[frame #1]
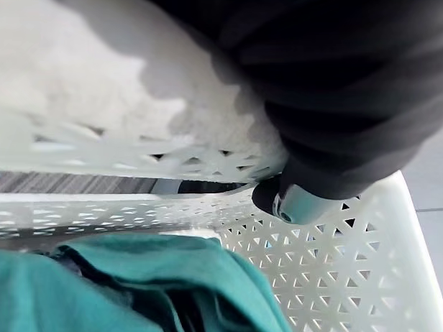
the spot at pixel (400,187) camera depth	0.12 meters
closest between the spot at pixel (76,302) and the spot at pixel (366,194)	the spot at pixel (76,302)
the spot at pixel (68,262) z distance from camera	0.12 meters
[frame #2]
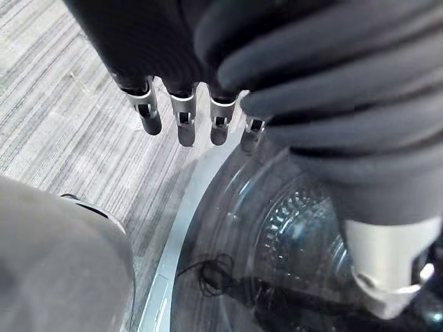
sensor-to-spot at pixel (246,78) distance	0.06 meters
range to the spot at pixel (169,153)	0.60 meters
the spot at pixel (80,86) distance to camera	0.53 meters
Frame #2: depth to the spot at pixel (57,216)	0.16 meters
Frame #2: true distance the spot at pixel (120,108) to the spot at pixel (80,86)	0.10 meters
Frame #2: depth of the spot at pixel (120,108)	0.56 meters
